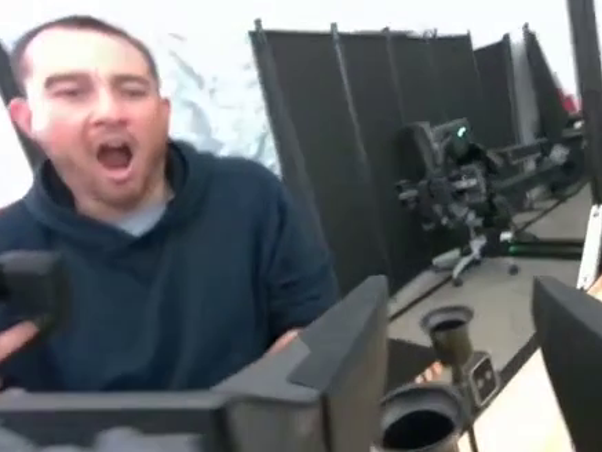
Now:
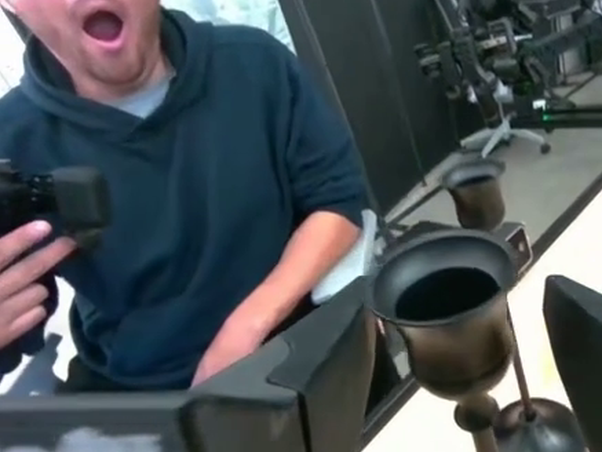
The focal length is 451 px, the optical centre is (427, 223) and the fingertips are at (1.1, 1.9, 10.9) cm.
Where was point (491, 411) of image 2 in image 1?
out of view
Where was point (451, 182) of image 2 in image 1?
[429, 325]
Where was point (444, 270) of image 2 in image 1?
[416, 412]
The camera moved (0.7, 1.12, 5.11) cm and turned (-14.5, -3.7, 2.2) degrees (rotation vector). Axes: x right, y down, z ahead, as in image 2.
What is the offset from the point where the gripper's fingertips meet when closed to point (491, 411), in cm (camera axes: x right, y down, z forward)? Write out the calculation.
Same point in image 1: out of view, so can't triangulate
Depth by eye: about 12.3 cm
Right of the camera = (x - centre x) * depth / focal length = (491 - 427) * 12.3 / 451 = 1.7 cm
Down from the camera = (y - centre y) * depth / focal length = (411 - 223) * 12.3 / 451 = 5.1 cm
Offset = (right, down, depth) - fingertips = (1.7, 5.1, 12.3) - (1.1, 1.9, 10.9) = (0.6, 3.2, 1.4) cm
Is that point where the fingertips would close? no
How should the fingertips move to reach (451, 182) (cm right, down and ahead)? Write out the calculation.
Same point in image 1: (429, 325)
Lens distortion: small
Without the rotation = (429, 325) rotated by (14.5, 3.7, -2.2) degrees = (460, 209)
Shift in y = 209 - 182 = 27 px
Pixels from centre = 209 - 223 = -14 px
Depth = (focal length * move down - pixels from centre * move ahead) / shift = (451 * 1.12 - (-14) * 5.11) / 27 = (505.12 - (-71.54)) / 27 = 576.66 / 27 = 21.4 cm
Right of the camera = (x - centre x) * depth / focal length = (451 - 427) * 21.4 / 451 = 1.1 cm
Down from the camera = (y - centre y) * depth / focal length = (182 - 223) * 21.4 / 451 = -1.9 cm
Offset = (right, down, depth) - fingertips = (1.1, -1.9, 21.4) - (1.1, 1.9, 10.9) = (0.0, -3.8, 10.5) cm
Is that point where the fingertips would close? no
